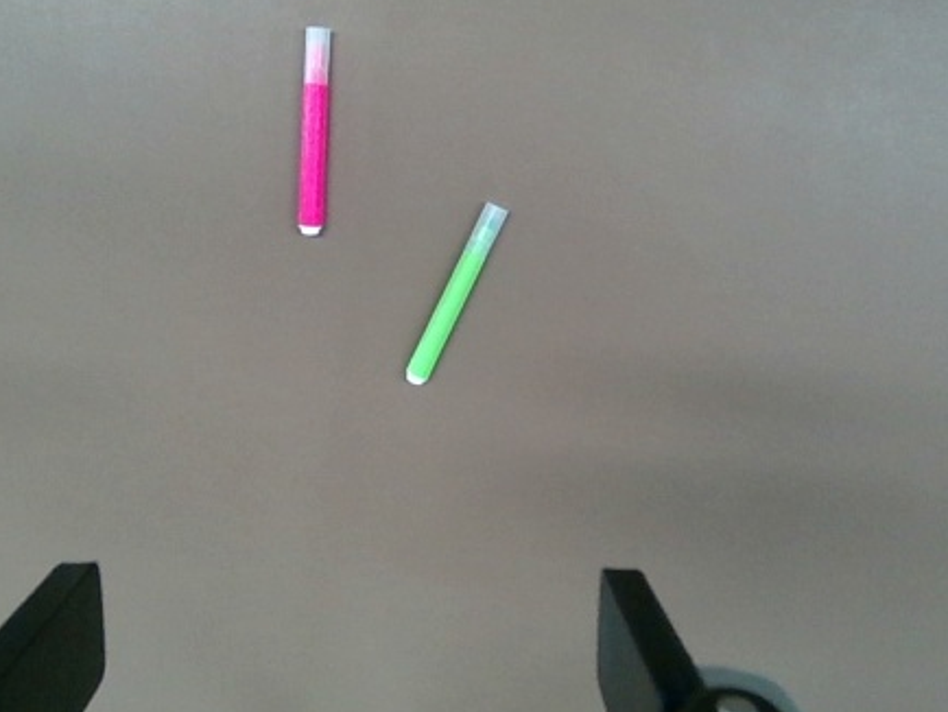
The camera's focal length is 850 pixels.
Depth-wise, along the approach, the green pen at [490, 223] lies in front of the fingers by 40 centimetres.
